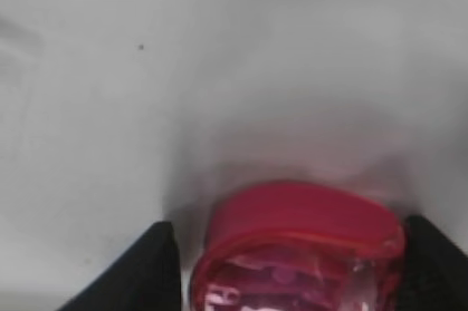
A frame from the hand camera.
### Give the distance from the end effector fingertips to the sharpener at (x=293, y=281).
1.7 centimeters

